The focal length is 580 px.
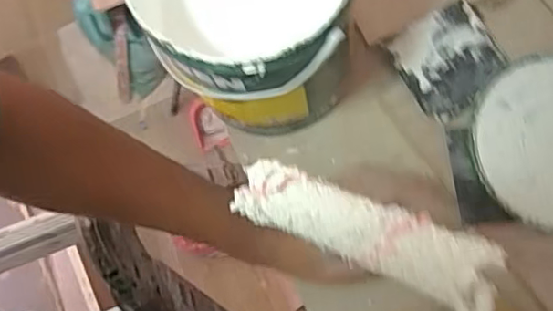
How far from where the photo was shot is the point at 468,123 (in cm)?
54.5

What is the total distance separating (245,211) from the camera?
0.259 m

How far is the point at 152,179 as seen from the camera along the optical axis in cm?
46.1

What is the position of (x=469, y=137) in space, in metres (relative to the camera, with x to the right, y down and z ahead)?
(0.188, -0.018, 0.544)

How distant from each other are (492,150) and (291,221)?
0.355 meters

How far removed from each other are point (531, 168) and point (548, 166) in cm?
1.6

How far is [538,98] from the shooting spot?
532 mm

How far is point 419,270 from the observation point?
216 millimetres

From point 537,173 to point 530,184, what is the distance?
1.3cm

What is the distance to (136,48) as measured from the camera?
257.1 centimetres

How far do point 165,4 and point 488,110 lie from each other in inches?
12.42

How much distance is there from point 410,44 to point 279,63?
8.49 inches

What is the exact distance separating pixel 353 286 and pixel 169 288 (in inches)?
7.42

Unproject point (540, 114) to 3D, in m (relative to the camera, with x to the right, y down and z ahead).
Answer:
(0.255, -0.040, 0.529)

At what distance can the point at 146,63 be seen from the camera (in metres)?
2.600

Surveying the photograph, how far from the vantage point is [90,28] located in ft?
8.495

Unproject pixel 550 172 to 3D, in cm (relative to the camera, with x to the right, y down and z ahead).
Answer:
(26.1, 1.6, 52.2)

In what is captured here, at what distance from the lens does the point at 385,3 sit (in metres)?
0.586
